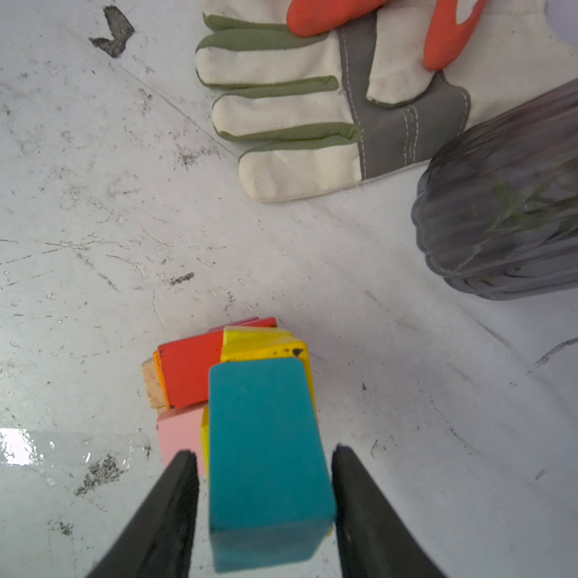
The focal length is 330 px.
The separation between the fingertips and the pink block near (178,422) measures 7.4cm.
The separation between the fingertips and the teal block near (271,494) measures 1.8cm.
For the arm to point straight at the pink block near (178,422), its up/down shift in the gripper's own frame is 4.0cm down.
